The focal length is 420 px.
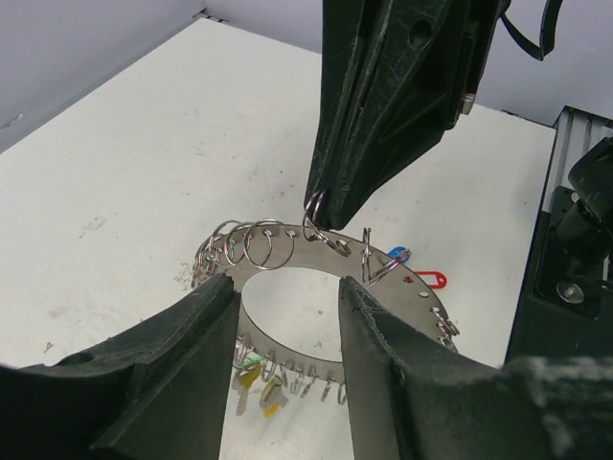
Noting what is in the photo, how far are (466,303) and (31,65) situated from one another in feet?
2.278

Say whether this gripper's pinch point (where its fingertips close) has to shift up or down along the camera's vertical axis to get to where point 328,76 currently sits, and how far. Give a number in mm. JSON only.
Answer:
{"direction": "up", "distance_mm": 81}

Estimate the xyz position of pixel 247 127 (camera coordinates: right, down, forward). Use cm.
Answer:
(-9.2, -15.8, 64.2)

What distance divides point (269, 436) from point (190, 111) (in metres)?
0.497

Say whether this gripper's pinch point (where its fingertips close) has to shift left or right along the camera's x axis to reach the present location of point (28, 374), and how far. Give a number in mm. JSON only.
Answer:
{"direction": "left", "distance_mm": 20}

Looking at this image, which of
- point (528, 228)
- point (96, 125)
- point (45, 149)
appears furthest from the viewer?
point (96, 125)

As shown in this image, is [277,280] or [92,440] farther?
[277,280]

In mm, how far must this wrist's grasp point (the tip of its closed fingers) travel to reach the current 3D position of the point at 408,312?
64

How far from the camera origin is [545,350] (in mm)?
441

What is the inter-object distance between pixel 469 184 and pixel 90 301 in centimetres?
51.0

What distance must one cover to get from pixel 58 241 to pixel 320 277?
319 millimetres

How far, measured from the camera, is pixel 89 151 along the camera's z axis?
0.591m

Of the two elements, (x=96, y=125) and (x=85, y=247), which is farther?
(x=96, y=125)

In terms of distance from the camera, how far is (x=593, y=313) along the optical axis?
468 mm

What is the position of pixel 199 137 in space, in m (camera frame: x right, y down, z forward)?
(-0.161, -0.139, 0.624)

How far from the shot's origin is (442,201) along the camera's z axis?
56.7 centimetres

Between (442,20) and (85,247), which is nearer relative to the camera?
(442,20)

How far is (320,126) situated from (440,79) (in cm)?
5.5

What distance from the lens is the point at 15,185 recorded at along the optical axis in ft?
1.789

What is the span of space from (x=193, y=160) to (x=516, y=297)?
456 millimetres

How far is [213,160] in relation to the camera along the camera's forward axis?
0.594 m

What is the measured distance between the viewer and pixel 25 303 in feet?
1.448

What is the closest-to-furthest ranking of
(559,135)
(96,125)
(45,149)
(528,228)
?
1. (528,228)
2. (45,149)
3. (96,125)
4. (559,135)

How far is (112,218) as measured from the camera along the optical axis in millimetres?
518

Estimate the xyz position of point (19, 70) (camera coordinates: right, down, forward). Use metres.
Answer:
(-0.422, -0.235, 0.598)

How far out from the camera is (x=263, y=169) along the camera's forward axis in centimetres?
58.8

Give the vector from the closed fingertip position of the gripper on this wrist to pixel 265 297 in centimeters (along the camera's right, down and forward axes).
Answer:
(-3.8, 5.7, 31.3)
